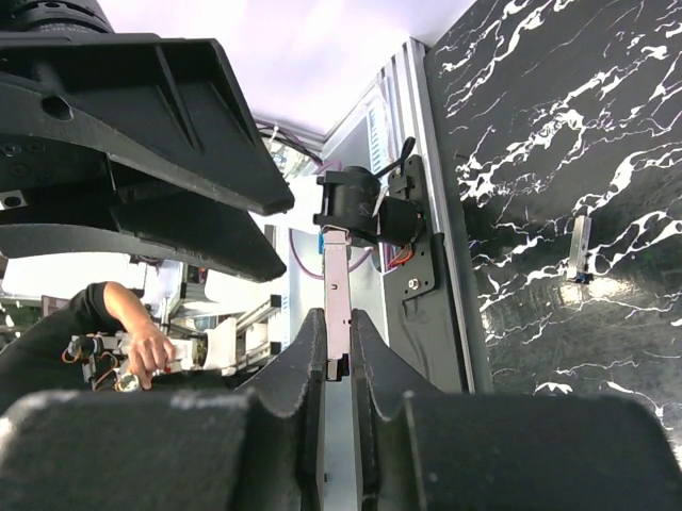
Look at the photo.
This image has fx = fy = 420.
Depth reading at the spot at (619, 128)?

360 millimeters

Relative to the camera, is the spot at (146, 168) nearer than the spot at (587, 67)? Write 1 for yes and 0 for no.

1

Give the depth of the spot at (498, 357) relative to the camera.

434 millimeters

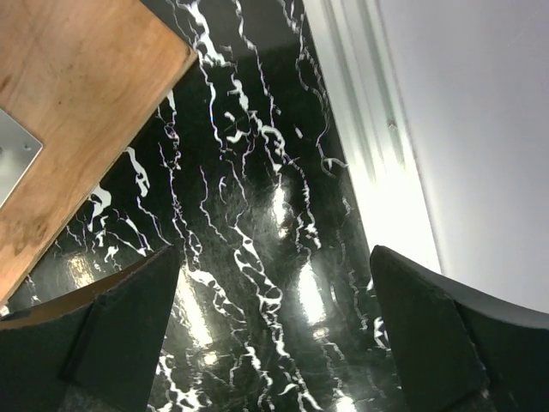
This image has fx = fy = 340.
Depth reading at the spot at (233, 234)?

349 millimeters

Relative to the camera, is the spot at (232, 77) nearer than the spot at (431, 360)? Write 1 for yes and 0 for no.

0

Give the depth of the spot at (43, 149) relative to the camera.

337 millimeters

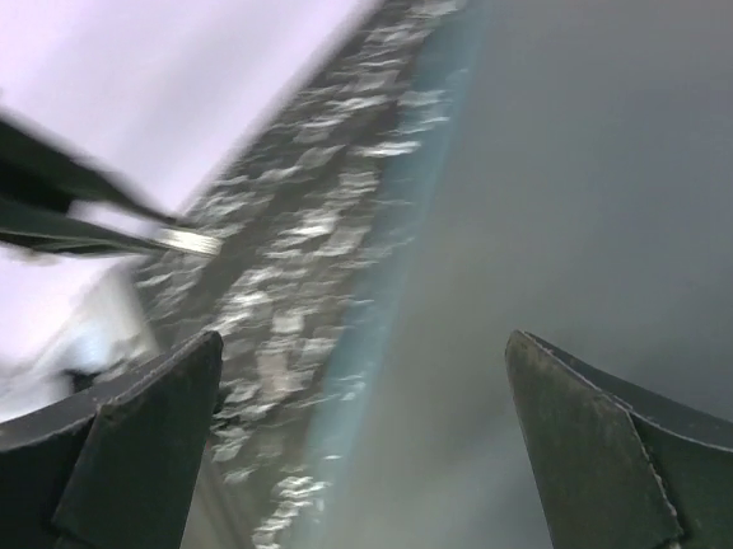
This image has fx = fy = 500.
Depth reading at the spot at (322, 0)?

775 millimeters

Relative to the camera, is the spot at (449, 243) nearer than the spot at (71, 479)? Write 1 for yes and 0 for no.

0

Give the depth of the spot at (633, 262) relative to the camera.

186 millimeters

